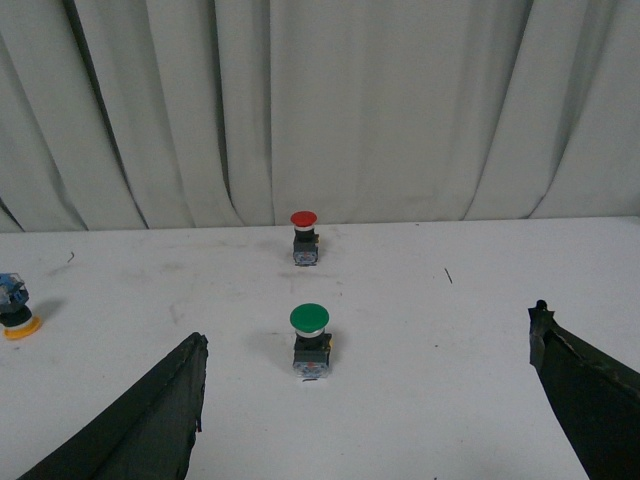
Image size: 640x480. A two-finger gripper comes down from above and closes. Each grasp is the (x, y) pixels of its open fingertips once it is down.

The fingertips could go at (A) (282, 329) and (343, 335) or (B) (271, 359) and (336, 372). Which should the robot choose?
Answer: A

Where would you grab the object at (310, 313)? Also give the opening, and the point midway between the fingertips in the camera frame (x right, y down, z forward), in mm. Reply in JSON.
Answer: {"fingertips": [[281, 337], [339, 333]], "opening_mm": 60, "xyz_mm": [-10, 93, 407]}

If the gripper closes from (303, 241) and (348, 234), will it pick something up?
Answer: No

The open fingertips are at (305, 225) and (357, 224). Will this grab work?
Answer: No

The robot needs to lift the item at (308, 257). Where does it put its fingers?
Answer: [[285, 236], [323, 234]]

